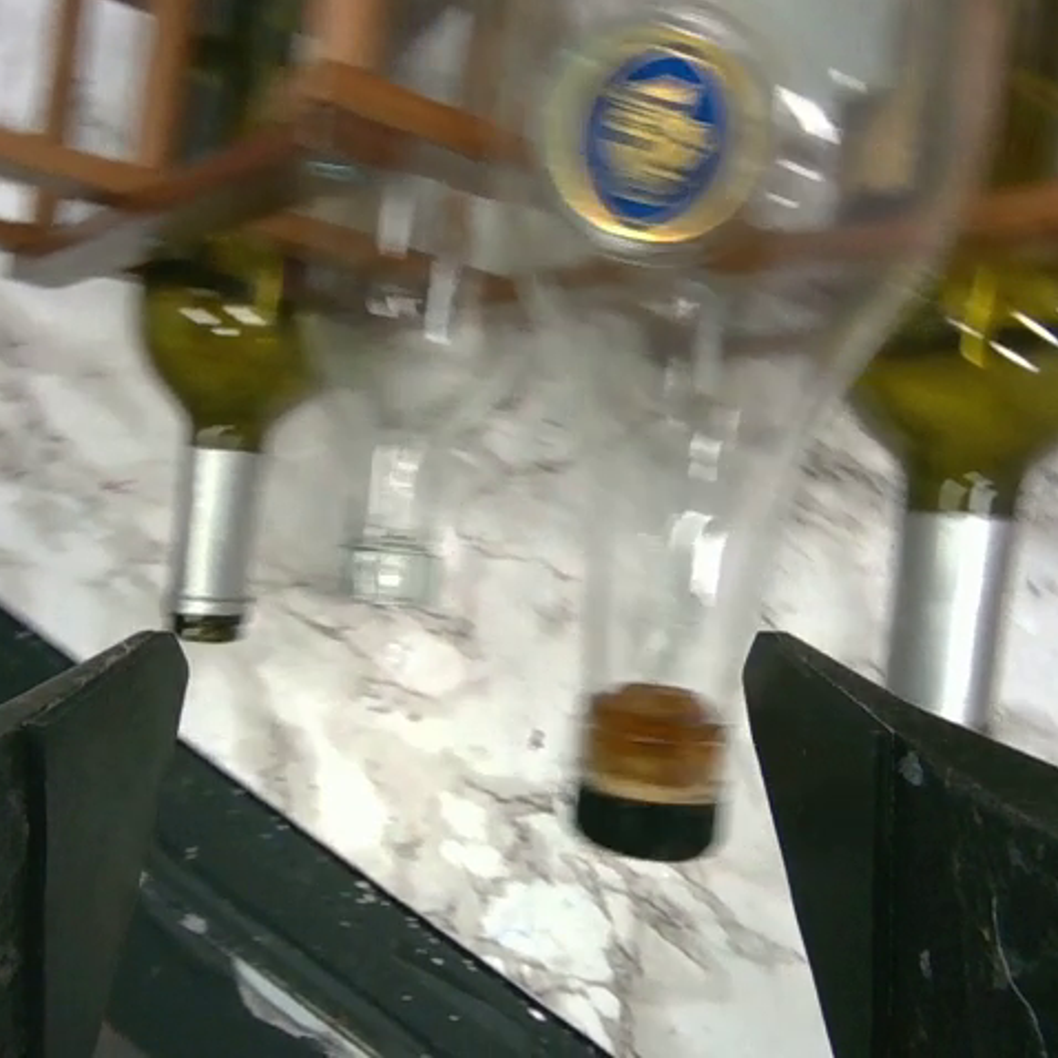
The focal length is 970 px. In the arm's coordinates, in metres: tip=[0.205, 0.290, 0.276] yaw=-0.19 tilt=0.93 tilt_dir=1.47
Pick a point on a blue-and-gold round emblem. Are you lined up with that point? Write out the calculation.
Blue-and-gold round emblem: pixel (656, 118)
Where the gripper would land if lowered vertically: (568, 605)
Error right in the image ~ 0.030 m
Error up in the image ~ 0.080 m
Image right, in the arm's axes = (cos(yaw), sin(yaw)) = (cos(-0.19), sin(-0.19)) = (0.982, -0.189)
Image up, in the arm's axes = (-sin(yaw), cos(yaw)) = (0.189, 0.982)
Move = error right * image right + error up * image up = 0.030 * (0.982, -0.189) + 0.080 * (0.189, 0.982) = (0.045, 0.073) m
Target = tip + move = (0.205, 0.290) + (0.045, 0.073) = (0.250, 0.363) m
Length of the move = sqrt(0.045**2 + 0.073**2) = 0.086 m
Lined up (within 0.02 m)? 0.086 >= 0.02, so no
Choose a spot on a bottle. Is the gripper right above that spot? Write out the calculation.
Bottle: pixel (218, 282)
Where the gripper would land if lowered vertically: (568, 605)
Error right in the image ~ -0.113 m
Error up in the image ~ 0.116 m
Image right, in the arm's axes = (cos(yaw), sin(yaw)) = (cos(-0.19), sin(-0.19)) = (0.982, -0.189)
Image up, in the arm's axes = (-sin(yaw), cos(yaw)) = (0.189, 0.982)
Move = error right * image right + error up * image up = -0.113 * (0.982, -0.189) + 0.116 * (0.189, 0.982) = (-0.089, 0.135) m
Target = tip + move = (0.205, 0.290) + (-0.089, 0.135) = (0.116, 0.425) m
Length of the move = sqrt((-0.089)**2 + 0.135**2) = 0.162 m
Lined up (within 0.02 m)? 0.162 >= 0.02, so no
